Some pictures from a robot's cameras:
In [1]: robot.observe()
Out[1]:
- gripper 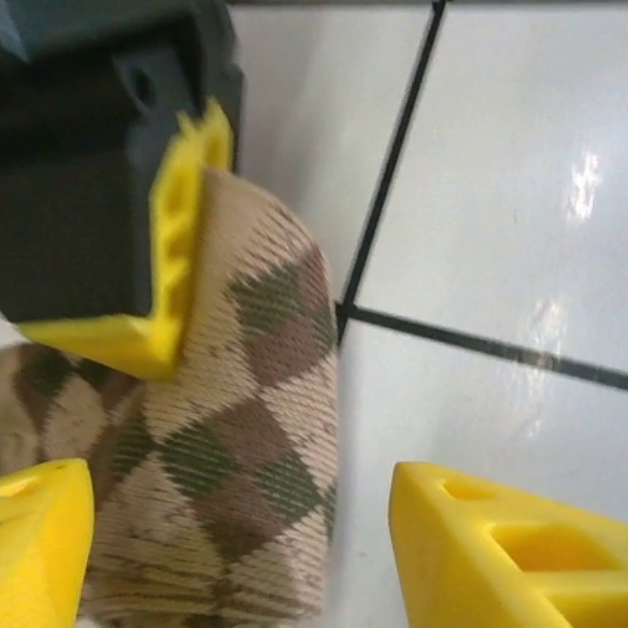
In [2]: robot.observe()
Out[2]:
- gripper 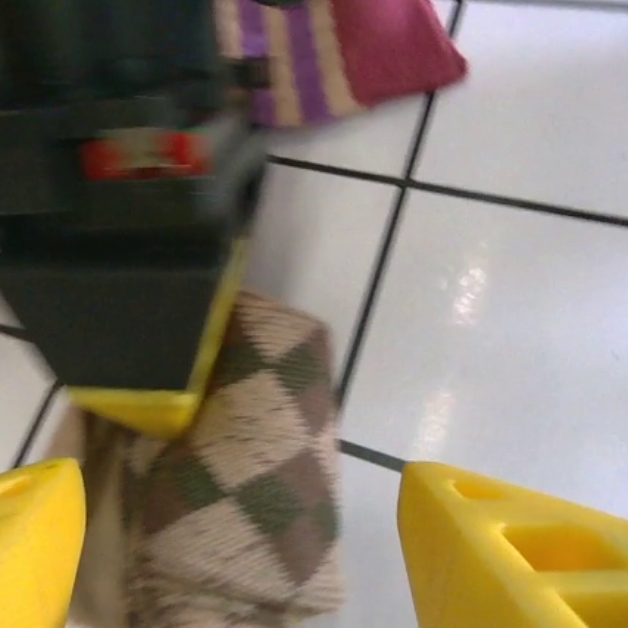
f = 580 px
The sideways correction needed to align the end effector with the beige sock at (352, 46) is 5 centimetres right.
